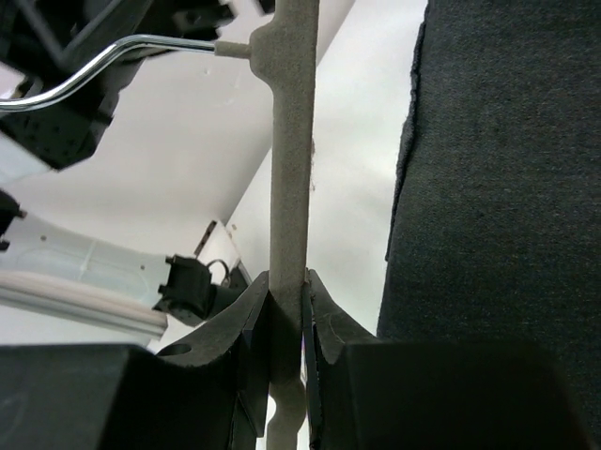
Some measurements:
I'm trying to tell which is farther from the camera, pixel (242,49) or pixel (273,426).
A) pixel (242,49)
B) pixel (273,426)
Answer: B)
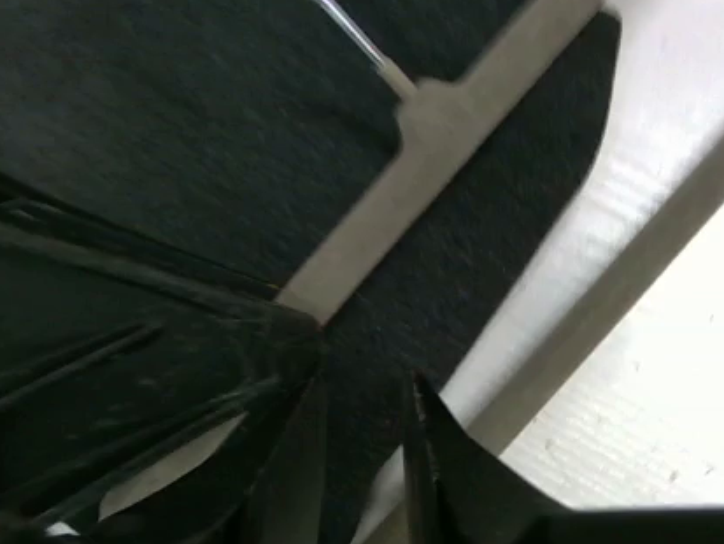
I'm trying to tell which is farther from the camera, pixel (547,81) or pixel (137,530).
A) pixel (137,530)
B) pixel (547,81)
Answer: B)
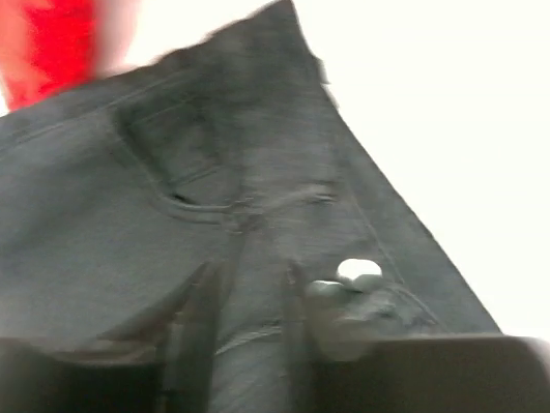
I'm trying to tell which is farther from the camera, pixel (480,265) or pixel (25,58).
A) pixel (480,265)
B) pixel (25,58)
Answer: A)
